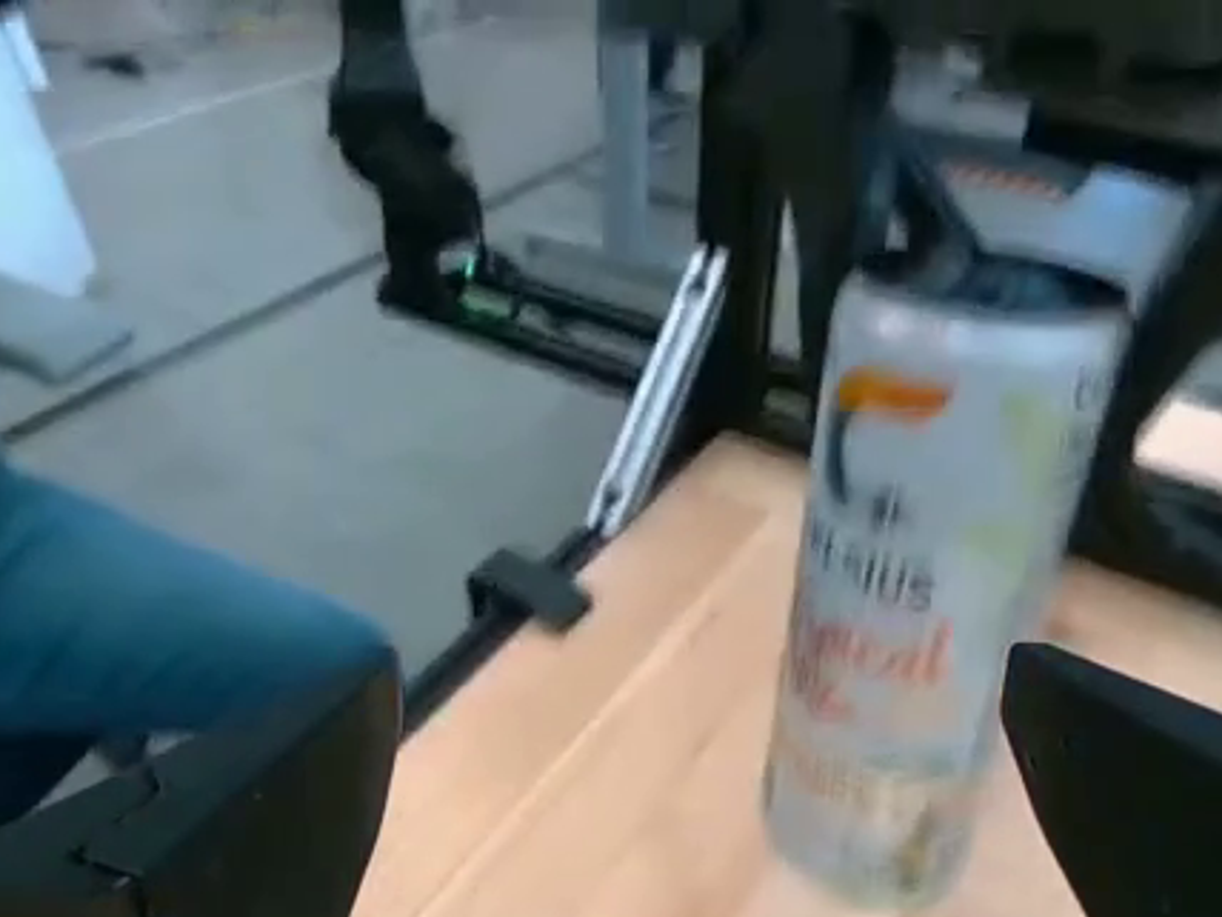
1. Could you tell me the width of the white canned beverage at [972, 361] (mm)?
Approx. 54 mm.
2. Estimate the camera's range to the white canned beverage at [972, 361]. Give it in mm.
Approx. 171 mm.
